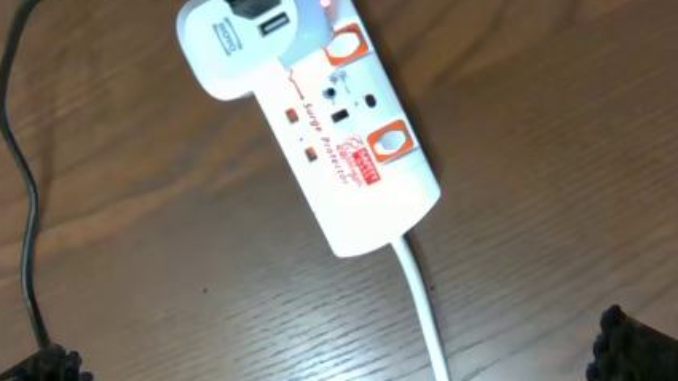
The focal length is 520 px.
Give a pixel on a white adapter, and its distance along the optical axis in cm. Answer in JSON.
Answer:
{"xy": [230, 35], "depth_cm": 23.1}

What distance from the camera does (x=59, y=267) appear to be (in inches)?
12.79

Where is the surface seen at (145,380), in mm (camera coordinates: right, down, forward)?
(-126, 124, 333)

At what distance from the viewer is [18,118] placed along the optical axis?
310 millimetres

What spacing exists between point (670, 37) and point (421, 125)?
0.436 ft

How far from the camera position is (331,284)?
0.309 m

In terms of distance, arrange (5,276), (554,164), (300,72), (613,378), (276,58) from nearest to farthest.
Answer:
(613,378) < (276,58) < (300,72) < (554,164) < (5,276)

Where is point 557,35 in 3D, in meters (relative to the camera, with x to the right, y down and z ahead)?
(0.115, -0.081, 0.275)

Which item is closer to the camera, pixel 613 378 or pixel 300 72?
pixel 613 378

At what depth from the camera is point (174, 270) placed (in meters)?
0.318

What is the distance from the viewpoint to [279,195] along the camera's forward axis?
303 millimetres

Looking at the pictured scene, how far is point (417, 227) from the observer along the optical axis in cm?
29.9

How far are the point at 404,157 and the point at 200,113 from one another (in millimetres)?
122

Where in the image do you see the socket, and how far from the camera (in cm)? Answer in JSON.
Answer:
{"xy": [321, 90], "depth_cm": 26.4}

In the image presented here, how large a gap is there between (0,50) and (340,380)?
290mm

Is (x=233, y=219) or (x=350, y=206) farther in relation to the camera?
(x=233, y=219)

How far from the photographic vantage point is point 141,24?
29.3cm

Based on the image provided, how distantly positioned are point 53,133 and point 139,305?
12.0 cm

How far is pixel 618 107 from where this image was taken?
0.279 m
